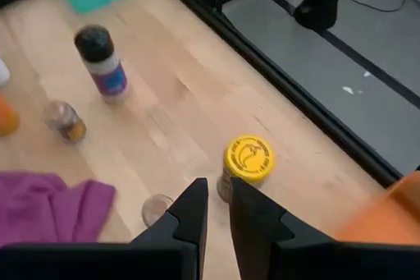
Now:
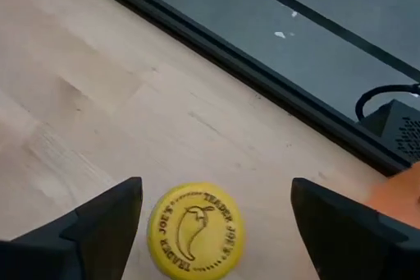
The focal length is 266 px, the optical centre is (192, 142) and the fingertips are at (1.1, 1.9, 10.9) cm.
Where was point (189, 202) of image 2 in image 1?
[249, 142]
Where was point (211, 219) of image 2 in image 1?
[257, 152]
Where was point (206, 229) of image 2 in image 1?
[254, 156]
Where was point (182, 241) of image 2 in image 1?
[241, 158]
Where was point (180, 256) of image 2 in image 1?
[239, 164]
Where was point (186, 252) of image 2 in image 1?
[242, 163]
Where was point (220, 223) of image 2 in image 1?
[262, 155]
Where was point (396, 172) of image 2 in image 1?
[390, 184]
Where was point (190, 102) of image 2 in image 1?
[257, 111]
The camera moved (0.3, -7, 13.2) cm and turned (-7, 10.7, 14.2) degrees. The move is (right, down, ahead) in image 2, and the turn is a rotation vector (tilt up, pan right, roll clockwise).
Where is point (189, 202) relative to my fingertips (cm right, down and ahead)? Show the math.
Match in image 1: (249, 142)
Lens distortion: small
With the camera's turn undone = (249, 142) rotated by (7, -10.7, -14.2) degrees = (194, 102)
Disparity in y = 102 - 202 = -100 px
Pixels from centre = 102 - 142 = -40 px
Depth = (focal length * move down - pixels from centre * move ahead) / disparity = (266 * (-7) - (-40) * 13.2) / (-100) = (-1862 - (-528)) / (-100) = -1334 / (-100) = 13.3 cm
Right of the camera = (x - centre x) * depth / focal length = (189 - 192) * 13.3 / 266 = -0.2 cm
Down from the camera = (y - centre y) * depth / focal length = (202 - 142) * 13.3 / 266 = 3.0 cm
Offset = (right, down, depth) - fingertips = (-0.2, 3.0, 13.3) - (1.1, 1.9, 10.9) = (-1.3, 1.1, 2.4) cm
If I closed now, would that point be between the fingertips? no
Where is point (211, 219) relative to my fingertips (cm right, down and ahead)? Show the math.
Match in image 1: (257, 152)
Lens distortion: small
With the camera's turn undone = (257, 152) rotated by (7, -10.7, -14.2) degrees = (203, 110)
Disparity in y = 110 - 219 = -109 px
Pixels from centre = 110 - 142 = -32 px
Depth = (focal length * move down - pixels from centre * move ahead) / disparity = (266 * (-7) - (-32) * 13.2) / (-109) = (-1862 - (-422.4)) / (-109) = -1439.6 / (-109) = 13.2 cm
Right of the camera = (x - centre x) * depth / focal length = (211 - 192) * 13.2 / 266 = 0.9 cm
Down from the camera = (y - centre y) * depth / focal length = (219 - 142) * 13.2 / 266 = 3.8 cm
Offset = (right, down, depth) - fingertips = (0.9, 3.8, 13.2) - (1.1, 1.9, 10.9) = (-0.2, 1.9, 2.3) cm
If I closed now, would that point be between the fingertips? no
